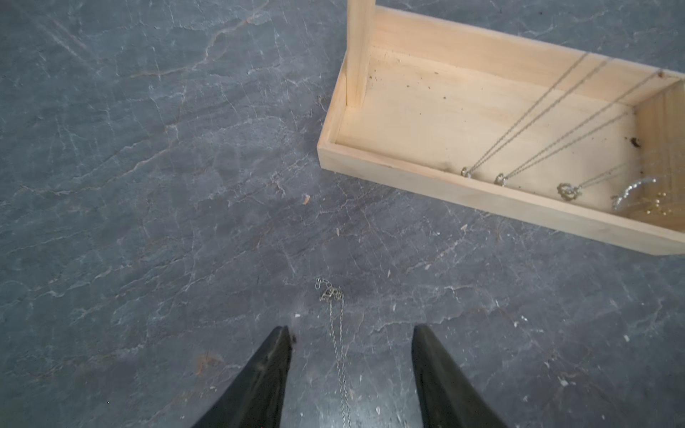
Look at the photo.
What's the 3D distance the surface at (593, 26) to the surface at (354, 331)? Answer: 16.3 inches.
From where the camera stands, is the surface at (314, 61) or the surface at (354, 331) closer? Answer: The surface at (354, 331).
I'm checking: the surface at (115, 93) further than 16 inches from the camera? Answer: No.
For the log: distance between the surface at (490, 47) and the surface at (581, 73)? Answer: 3.7 inches.
